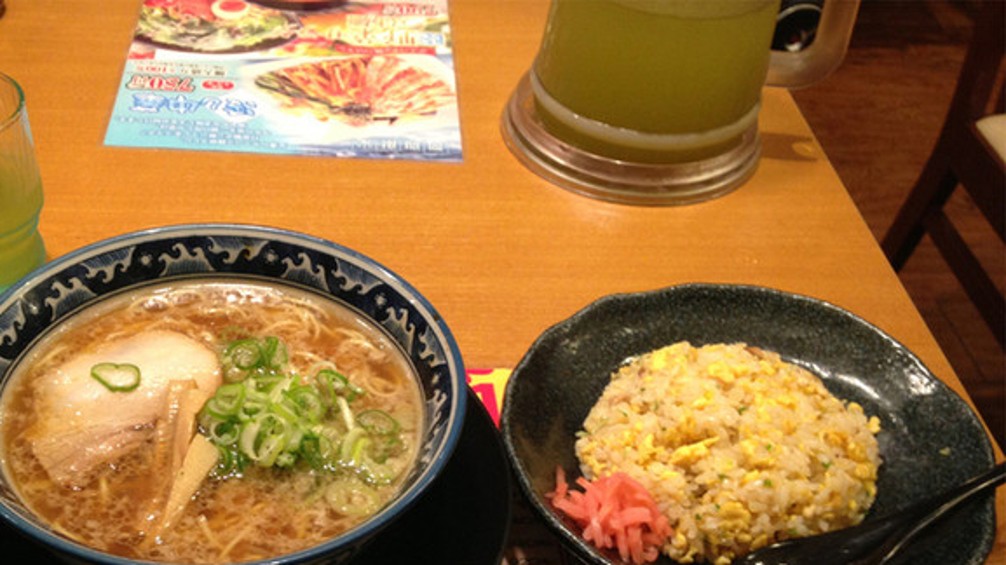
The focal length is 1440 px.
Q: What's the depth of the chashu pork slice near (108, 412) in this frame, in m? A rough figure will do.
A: 0.60
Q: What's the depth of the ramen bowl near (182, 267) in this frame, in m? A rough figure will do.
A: 0.64
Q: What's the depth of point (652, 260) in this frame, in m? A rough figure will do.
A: 0.83
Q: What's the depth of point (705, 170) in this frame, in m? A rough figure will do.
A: 0.87
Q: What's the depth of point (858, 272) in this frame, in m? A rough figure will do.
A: 0.84
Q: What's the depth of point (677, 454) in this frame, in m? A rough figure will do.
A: 0.65
